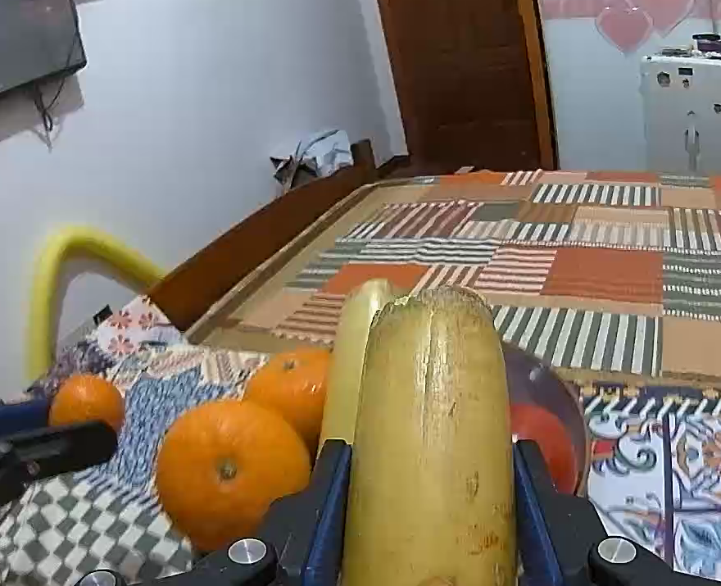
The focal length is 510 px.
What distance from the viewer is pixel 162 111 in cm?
153.6

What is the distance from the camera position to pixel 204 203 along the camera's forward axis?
1.738 meters

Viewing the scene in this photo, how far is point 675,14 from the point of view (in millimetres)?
1432

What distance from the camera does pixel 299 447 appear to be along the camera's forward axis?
0.202m

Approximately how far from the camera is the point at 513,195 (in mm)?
1121

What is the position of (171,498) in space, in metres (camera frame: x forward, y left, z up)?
(0.182, 0.078, -0.080)

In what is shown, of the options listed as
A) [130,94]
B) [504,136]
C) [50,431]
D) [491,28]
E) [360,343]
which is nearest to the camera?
[50,431]

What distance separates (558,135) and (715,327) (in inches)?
62.66

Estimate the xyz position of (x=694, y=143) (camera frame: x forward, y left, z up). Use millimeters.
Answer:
(1340, -1061, 514)

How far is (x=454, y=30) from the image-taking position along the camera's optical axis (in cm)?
244.0

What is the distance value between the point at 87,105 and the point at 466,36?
1.948 meters

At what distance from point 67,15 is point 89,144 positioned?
400 mm

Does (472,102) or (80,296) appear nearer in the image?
(80,296)

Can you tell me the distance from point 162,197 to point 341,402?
1.554m

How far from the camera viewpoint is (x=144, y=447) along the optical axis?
0.321 m

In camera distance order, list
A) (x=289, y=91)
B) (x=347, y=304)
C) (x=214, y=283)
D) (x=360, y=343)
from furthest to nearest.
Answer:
(x=289, y=91) > (x=214, y=283) > (x=347, y=304) > (x=360, y=343)

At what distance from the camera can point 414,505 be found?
0.289ft

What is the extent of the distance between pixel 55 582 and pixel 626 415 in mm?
336

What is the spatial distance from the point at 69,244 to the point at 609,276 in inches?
51.55

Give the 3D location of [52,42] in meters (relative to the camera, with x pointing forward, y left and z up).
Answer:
(1.071, 0.856, 0.689)

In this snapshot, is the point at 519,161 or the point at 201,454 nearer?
the point at 201,454

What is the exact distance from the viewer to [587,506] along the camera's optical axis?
8.4 cm

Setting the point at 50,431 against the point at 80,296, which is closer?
the point at 50,431
